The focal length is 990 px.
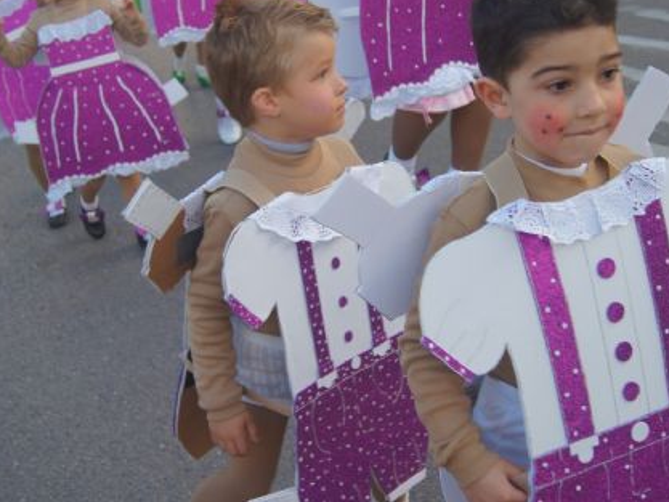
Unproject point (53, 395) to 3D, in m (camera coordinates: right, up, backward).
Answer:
(-1.01, -0.52, -3.58)

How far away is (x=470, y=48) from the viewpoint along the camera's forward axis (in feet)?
10.0

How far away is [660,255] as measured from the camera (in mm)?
1456

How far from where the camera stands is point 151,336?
3.90 metres

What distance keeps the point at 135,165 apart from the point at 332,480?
262cm

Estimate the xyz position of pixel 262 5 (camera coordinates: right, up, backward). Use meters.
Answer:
(-0.14, 0.49, -1.98)

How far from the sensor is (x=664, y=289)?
1.46 metres

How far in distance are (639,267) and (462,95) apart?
2210mm

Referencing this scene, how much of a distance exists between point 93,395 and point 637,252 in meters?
2.52

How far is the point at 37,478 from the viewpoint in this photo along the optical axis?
3.08 metres

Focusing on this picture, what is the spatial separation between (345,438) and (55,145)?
106 inches

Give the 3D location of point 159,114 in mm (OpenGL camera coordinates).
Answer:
(-762, 594, -4323)

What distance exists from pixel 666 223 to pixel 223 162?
14.9ft

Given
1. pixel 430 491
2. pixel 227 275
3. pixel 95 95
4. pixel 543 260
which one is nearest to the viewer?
pixel 543 260

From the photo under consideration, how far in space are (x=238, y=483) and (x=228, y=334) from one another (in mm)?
381

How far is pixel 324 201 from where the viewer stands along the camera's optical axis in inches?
58.8

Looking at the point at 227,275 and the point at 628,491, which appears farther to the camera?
the point at 227,275

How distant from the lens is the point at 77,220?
17.4 ft

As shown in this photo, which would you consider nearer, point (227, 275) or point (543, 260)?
point (543, 260)

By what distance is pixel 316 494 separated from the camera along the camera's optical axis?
201 centimetres

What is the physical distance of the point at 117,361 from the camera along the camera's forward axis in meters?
3.74

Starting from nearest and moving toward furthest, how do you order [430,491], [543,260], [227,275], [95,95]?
[543,260] → [227,275] → [430,491] → [95,95]

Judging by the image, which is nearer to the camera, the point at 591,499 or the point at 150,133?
the point at 591,499
